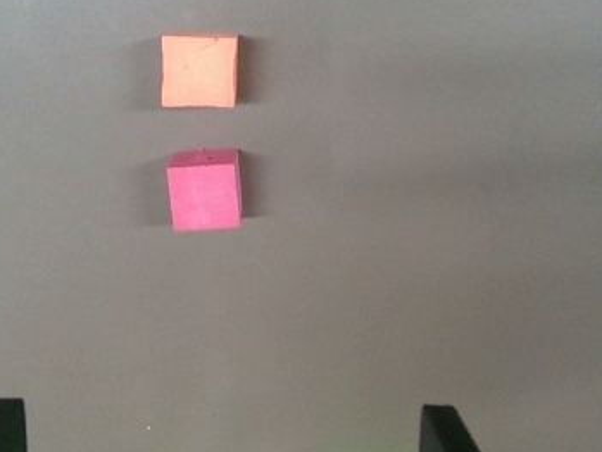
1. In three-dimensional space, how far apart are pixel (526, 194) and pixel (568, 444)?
29.7 cm.
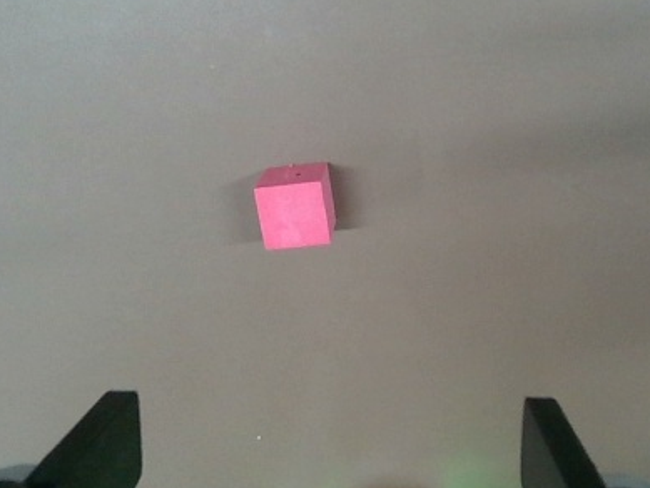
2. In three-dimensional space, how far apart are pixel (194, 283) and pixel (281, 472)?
24.7 cm.
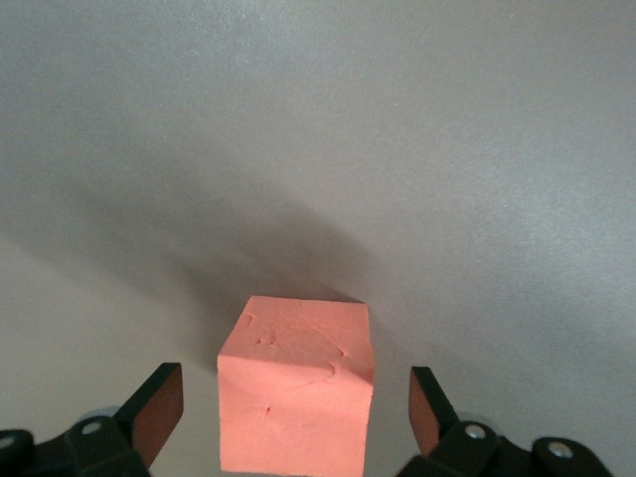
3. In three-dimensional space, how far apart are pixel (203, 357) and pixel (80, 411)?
9.3 cm.
